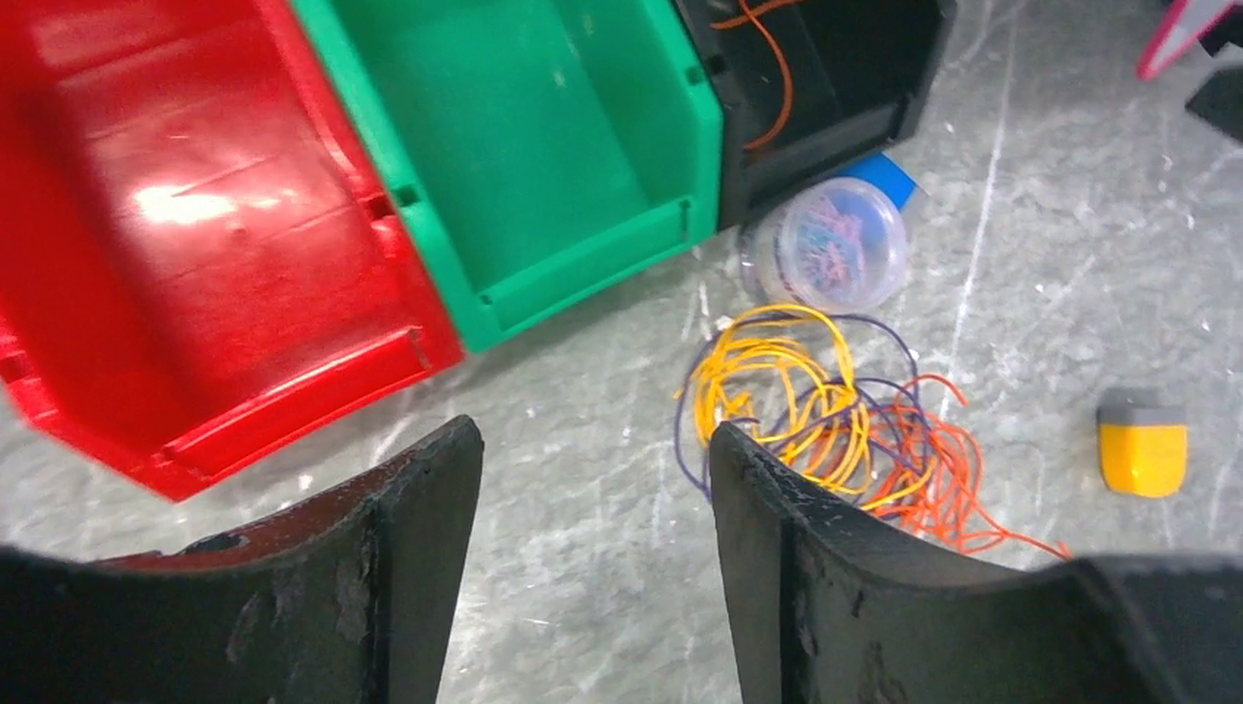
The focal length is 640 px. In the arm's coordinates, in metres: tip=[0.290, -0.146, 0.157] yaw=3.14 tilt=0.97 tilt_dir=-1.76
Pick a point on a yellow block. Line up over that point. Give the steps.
Yellow block: at (1142, 448)
Where the gripper would land: (522, 410)
Offset right in the image ≈ 0.351 m
Offset up in the image ≈ -0.021 m
Image right, in the arm's axes = (cos(yaw), sin(yaw)) = (cos(3.14), sin(3.14)) = (-1.000, 0.002)
Image up, in the arm's axes = (-sin(yaw), cos(yaw)) = (-0.002, -1.000)
Move = offset right × image right + offset up × image up = 0.351 × (-1.000, 0.002) + (-0.021) × (-0.002, -1.000) = (-0.351, 0.022) m
New position = tip + move = (0.290, -0.146) + (-0.351, 0.022) = (-0.061, -0.124) m
Distance to move = √((-0.351)² + 0.022²) = 0.352 m
Already lined up (within 0.02 m)? 0.352 ≥ 0.02, so no
